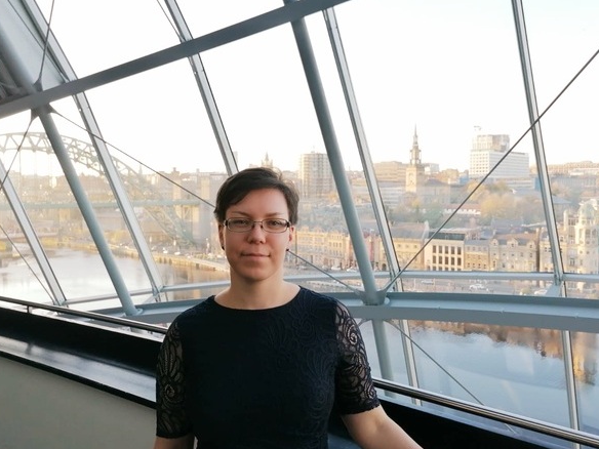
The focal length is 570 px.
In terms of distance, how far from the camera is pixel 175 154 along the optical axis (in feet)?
25.1

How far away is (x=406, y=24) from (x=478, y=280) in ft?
9.58

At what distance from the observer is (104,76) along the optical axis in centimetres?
618

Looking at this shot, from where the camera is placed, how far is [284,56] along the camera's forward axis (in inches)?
248

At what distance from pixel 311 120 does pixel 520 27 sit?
2.44 meters

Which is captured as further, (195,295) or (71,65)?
(195,295)

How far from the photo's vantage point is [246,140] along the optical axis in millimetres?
7089

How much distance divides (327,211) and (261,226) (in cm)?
542

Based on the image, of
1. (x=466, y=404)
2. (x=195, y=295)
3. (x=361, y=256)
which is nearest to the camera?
(x=466, y=404)

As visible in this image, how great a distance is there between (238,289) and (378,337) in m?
6.61

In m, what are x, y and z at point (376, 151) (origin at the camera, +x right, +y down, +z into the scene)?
(0.86, -0.81, 6.24)

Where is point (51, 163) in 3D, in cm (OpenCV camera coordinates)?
(-389, -96, 901)

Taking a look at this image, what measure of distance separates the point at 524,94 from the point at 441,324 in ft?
10.7

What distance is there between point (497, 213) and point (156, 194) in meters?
4.72

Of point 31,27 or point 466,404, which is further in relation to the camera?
point 31,27

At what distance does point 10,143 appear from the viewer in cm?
897

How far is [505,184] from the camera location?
576 cm

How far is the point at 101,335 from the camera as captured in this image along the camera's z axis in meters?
2.76

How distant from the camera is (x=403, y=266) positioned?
670 centimetres

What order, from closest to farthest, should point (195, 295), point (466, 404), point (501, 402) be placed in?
point (466, 404) < point (501, 402) < point (195, 295)

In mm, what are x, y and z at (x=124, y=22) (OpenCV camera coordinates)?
(-2128, -2468, 6946)

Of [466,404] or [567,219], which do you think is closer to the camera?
[466,404]

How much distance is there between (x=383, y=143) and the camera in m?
6.16
